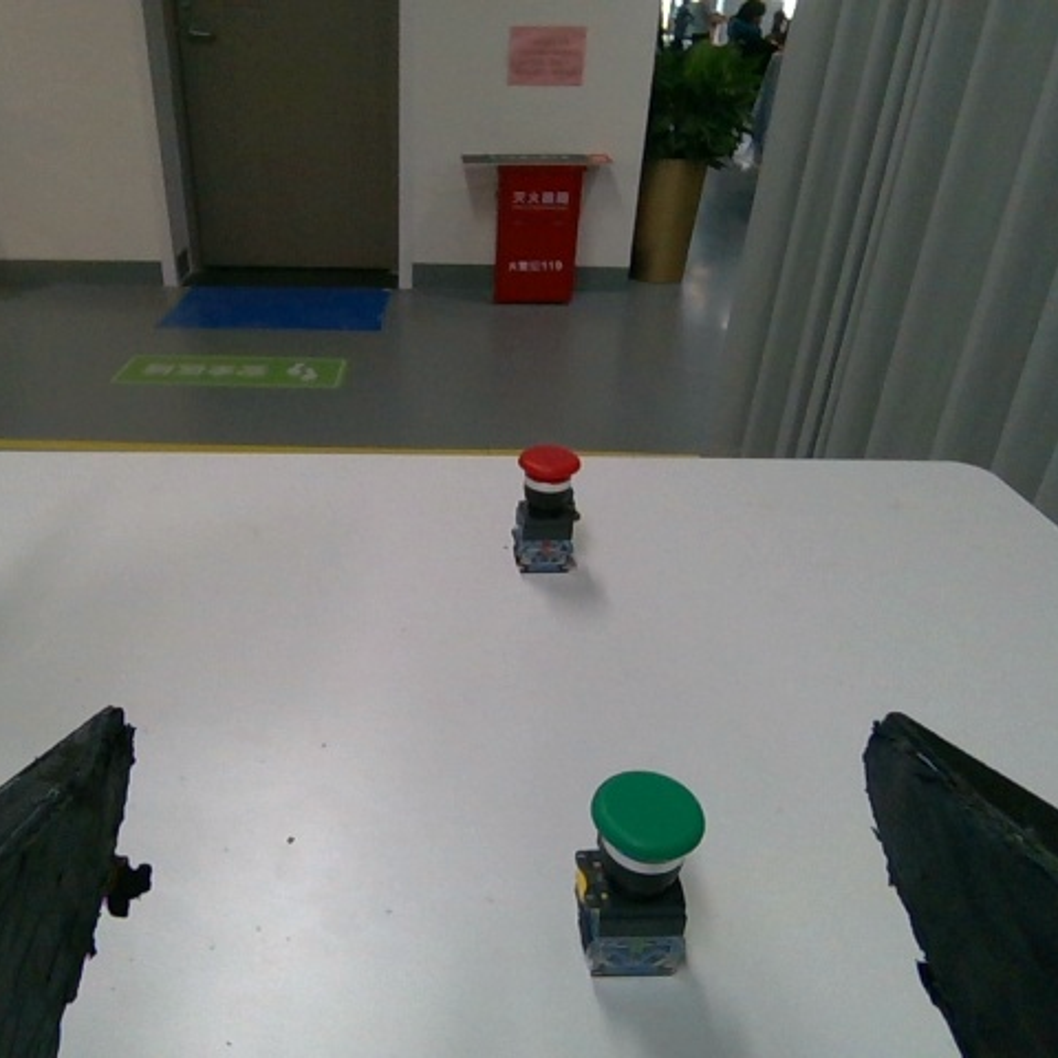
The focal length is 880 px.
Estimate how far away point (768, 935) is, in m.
0.331
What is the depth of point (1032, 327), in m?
1.023
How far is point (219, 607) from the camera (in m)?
0.525
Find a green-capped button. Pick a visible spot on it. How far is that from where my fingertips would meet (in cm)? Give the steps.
Where the fingertips would meet: pixel (481, 737), depth ≈ 10.0 cm
Green-capped button: pixel (646, 814), depth ≈ 29.0 cm
Ahead = object depth - fingertip depth = 29.0 - 10.0 = 19.0 cm
Right of the fingertips ≈ 7.0 cm
Down from the fingertips ≈ 6.8 cm
Distance = √(ahead² + right² + down²) = √(19.0² + 7.0² + 6.8²) = 21.4 cm
